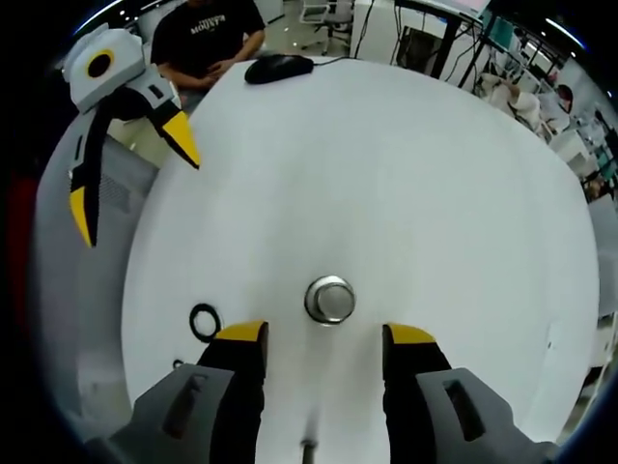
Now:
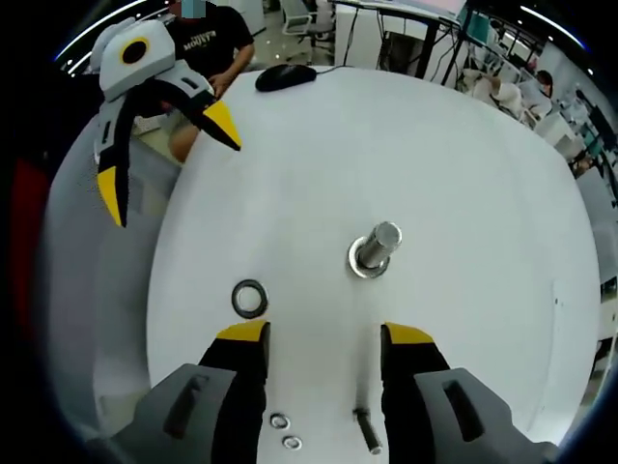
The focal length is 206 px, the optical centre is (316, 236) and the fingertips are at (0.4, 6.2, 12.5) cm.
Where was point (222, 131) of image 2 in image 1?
[180, 149]
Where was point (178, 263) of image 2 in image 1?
[148, 273]
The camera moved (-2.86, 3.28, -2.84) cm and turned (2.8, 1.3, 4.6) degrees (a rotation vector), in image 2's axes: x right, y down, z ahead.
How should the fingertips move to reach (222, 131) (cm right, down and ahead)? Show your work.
Match in image 1: (180, 149)
Lens distortion: too large to triangulate
Depth ≈ 14.2 cm
Right of the camera ≈ -7.8 cm
Down from the camera ≈ -8.6 cm
From the fingertips = (right, down, depth) − fingertips = (-7.8, -8.6, 14.2) − (0.4, 6.2, 12.5) = (-8.2, -14.8, 1.7) cm
Between the fingers? no
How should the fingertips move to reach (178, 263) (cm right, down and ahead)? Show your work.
Match in image 1: (148, 273)
Lens distortion: too large to triangulate
Depth ≈ 18.2 cm
Right of the camera ≈ -14.7 cm
Down from the camera ≈ 2.9 cm
From the fingertips = (right, down, depth) − fingertips = (-14.7, 2.9, 18.2) − (0.4, 6.2, 12.5) = (-15.1, -3.3, 5.7) cm
Between the fingers? no
